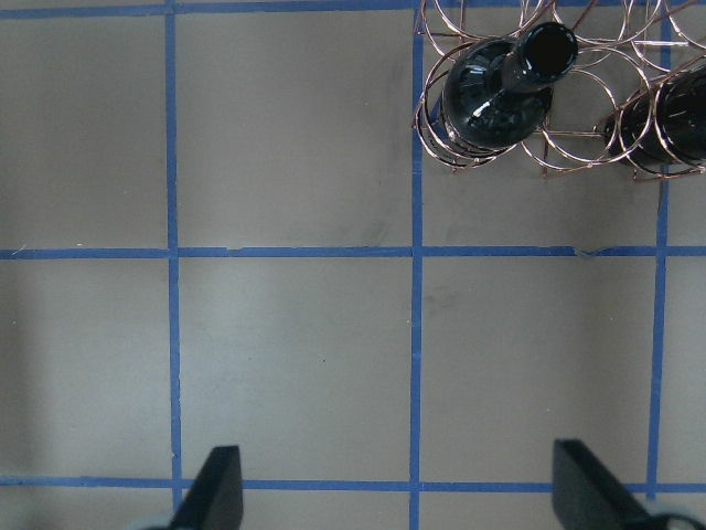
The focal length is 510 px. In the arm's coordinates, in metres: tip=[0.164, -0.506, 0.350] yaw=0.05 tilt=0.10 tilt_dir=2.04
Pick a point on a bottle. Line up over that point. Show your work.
Bottle: pixel (496, 96)
Going straight down, the gripper lands at: (383, 321)
Offset right in the image: about 0.070 m
Offset up in the image: about 0.159 m
Image right, in the arm's axes = (cos(yaw), sin(yaw)) = (cos(0.05), sin(0.05)) = (0.999, 0.050)
Image up, in the arm's axes = (-sin(yaw), cos(yaw)) = (-0.050, 0.999)
Move = offset right * image right + offset up * image up = 0.070 * (0.999, 0.050) + 0.159 * (-0.050, 0.999) = (0.062, 0.162) m
Target = tip + move = (0.164, -0.506) + (0.062, 0.162) = (0.226, -0.344) m
Length of the move = sqrt(0.062^2 + 0.162^2) = 0.173 m
Already lined up (within 0.02 m)? 0.173 >= 0.02, so no
